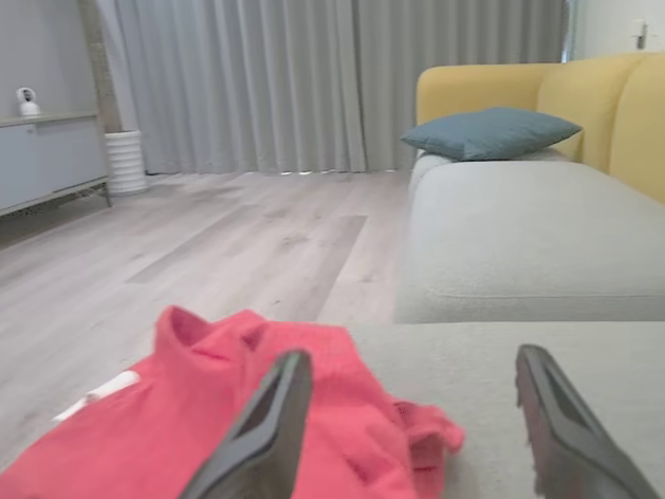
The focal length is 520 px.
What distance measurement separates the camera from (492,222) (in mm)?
893

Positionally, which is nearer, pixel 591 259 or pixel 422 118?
pixel 591 259

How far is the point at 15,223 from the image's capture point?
282.9 cm

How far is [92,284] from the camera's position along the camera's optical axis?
1.848 metres

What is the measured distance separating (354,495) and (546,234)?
2.254 feet

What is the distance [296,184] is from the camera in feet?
11.370

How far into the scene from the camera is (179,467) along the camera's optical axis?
0.799 feet

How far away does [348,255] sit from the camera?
1974mm

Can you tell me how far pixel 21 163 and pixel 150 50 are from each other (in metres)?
1.792

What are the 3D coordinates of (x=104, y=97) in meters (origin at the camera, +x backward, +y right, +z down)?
(-3.377, -1.322, -0.876)

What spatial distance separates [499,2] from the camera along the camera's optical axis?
3453mm

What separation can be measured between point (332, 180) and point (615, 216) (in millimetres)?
2737

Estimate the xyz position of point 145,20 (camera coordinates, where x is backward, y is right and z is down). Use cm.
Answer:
(-391.2, -124.4, -153.5)

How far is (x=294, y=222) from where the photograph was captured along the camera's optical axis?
2.521 meters

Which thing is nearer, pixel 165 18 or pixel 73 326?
pixel 73 326

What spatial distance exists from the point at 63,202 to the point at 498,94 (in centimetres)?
255.0

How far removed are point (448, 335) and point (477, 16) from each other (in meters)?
3.527

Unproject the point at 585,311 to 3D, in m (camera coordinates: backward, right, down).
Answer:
(-0.637, 0.331, 0.079)

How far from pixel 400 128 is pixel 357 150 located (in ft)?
1.111

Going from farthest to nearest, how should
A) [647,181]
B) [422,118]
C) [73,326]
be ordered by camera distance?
[422,118], [73,326], [647,181]

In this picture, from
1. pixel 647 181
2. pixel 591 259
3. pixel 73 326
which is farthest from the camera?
pixel 73 326

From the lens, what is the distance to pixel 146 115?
409.5 centimetres

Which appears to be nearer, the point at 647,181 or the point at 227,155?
the point at 647,181
